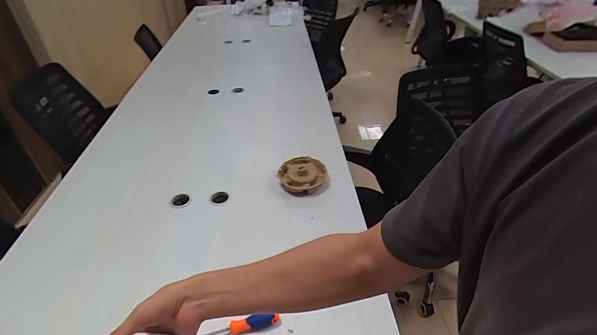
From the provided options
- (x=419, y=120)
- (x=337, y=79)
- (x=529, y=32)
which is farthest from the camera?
(x=337, y=79)

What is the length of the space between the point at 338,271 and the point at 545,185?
10.30 inches

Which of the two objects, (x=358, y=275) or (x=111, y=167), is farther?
(x=111, y=167)

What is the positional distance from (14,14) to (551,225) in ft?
7.595

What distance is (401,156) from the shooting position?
4.433ft

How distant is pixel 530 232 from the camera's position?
254 mm

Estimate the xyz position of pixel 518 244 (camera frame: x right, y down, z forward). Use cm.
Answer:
(17.3, 6.1, 26.4)

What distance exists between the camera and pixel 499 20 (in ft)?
6.321

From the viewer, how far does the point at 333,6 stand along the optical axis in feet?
7.842

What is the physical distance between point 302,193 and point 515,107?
79.1cm

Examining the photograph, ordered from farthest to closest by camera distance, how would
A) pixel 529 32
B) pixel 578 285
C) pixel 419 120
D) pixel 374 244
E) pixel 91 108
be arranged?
pixel 529 32 > pixel 91 108 > pixel 419 120 > pixel 374 244 > pixel 578 285

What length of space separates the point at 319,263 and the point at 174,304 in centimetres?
19.9

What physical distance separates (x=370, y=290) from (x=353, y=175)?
94.8 centimetres

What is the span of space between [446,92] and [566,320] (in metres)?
1.308

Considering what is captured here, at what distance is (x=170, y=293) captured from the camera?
0.442 m

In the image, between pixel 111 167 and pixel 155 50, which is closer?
pixel 111 167

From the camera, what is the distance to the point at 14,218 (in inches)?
69.31

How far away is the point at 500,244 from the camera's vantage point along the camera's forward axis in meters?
0.283

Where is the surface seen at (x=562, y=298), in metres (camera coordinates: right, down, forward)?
(0.176, 0.087, 0.225)

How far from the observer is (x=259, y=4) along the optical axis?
1.923 metres

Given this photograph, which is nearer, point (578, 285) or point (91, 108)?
point (578, 285)

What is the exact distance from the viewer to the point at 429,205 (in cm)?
35.3

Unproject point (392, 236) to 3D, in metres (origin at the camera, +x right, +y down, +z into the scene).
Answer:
(0.108, 0.079, 0.387)
